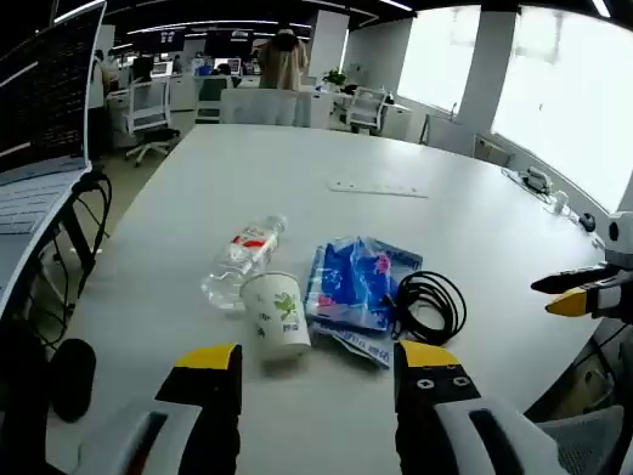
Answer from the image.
ok so the blue packet @ (357, 290) and the standing person @ (282, 60), which one is further away from the camera in this shot

the standing person

Assess if the thin strip @ (377, 188) is at a larger distance from the camera than the white table @ (408, 236). (yes/no)

yes

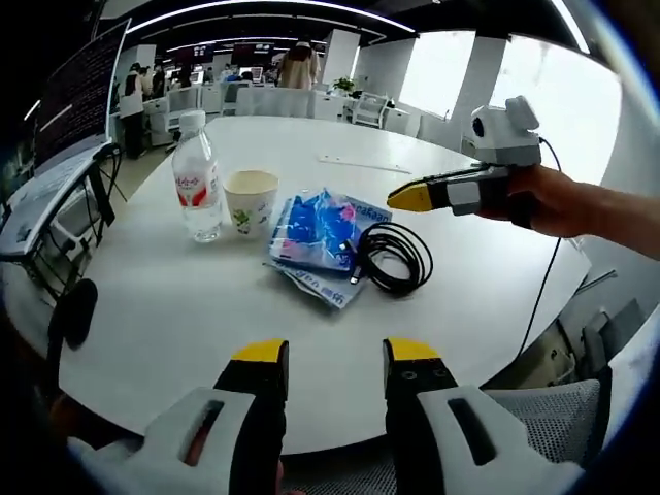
ok so the blue plastic packets @ (322, 232) and point (199, 326), which one is further away from the camera in this shot

the blue plastic packets @ (322, 232)

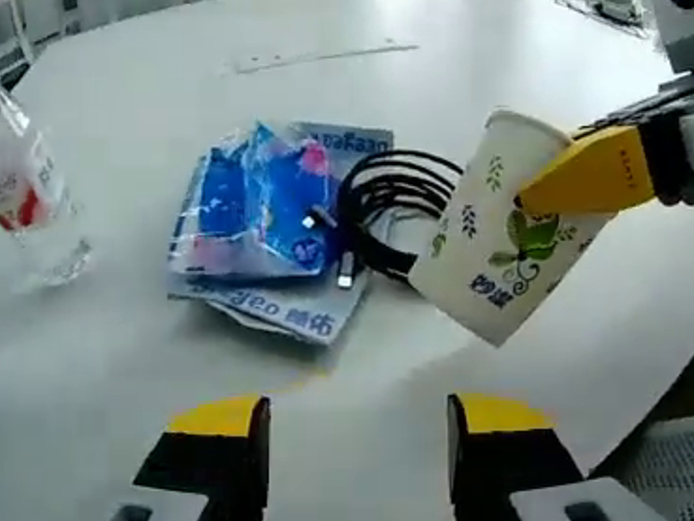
ok so the paper cup @ (503, 254) and point (70, 166), which one is further away from the camera in this shot

point (70, 166)

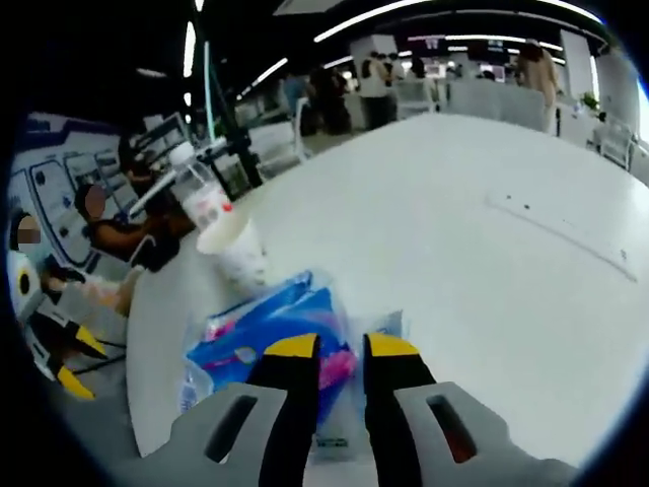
ok so the blue plastic packet @ (266, 330) and the paper cup @ (235, 252), which one is further away from the camera in this shot

the paper cup

